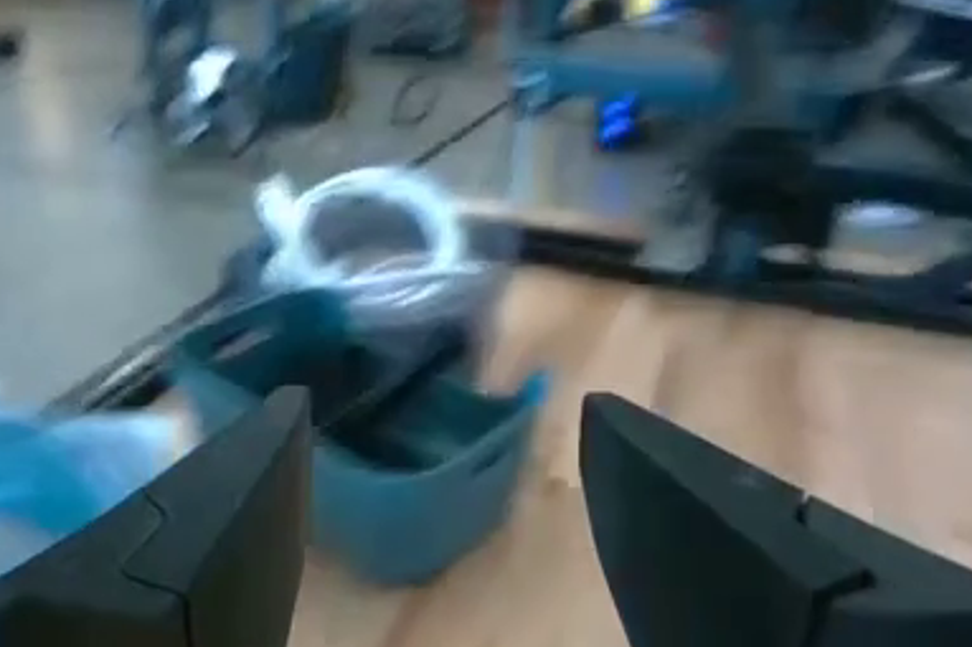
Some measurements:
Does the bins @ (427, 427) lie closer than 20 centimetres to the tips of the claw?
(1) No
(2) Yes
1
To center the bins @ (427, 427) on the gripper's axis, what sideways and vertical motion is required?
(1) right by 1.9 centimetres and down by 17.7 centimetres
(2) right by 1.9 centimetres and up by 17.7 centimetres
1
